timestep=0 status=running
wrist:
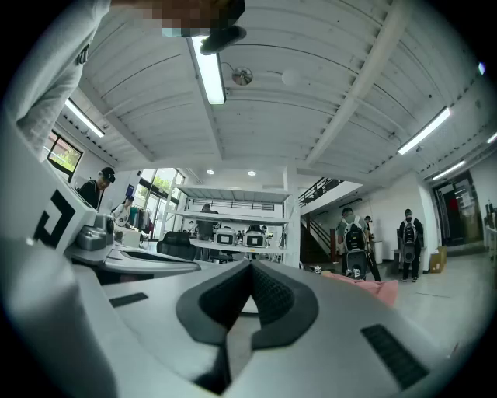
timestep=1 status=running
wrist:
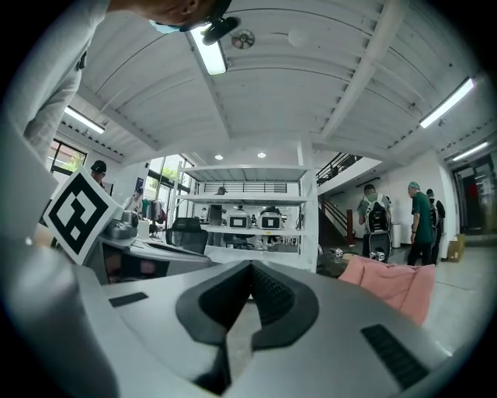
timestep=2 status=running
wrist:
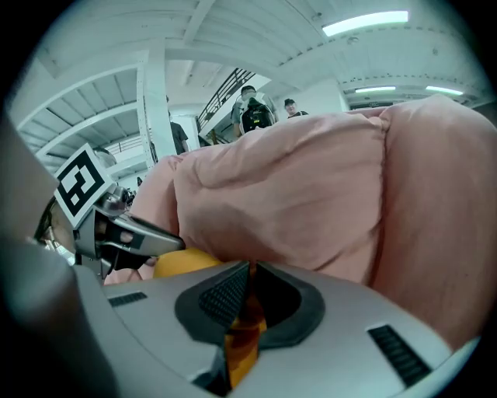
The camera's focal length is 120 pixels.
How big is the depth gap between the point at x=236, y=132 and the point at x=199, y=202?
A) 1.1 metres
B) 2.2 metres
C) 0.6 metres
A)
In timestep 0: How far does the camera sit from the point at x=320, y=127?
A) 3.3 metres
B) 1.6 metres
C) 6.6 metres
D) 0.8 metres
B)
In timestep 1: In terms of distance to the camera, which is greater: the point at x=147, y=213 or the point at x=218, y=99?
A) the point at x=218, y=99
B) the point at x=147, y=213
B)
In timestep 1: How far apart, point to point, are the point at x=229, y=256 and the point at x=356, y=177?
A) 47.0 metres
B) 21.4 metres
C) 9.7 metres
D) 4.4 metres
D)
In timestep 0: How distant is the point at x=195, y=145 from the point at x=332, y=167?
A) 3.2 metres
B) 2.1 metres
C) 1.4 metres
A)
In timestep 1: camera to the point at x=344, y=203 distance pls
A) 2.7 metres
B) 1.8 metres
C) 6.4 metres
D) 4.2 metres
D)
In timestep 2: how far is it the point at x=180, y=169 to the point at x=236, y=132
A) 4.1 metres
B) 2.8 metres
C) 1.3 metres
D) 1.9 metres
C)
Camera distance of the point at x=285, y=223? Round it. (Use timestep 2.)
0.1 metres.
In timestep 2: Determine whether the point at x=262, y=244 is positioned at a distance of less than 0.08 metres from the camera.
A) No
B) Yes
A)
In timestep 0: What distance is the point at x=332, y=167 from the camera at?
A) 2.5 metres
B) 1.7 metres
A)
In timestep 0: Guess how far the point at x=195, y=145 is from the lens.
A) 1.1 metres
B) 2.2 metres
B)
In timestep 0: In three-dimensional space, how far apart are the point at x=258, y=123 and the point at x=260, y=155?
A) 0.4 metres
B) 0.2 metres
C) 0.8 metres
C)
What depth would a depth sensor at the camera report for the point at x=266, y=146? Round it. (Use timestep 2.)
0.1 metres.
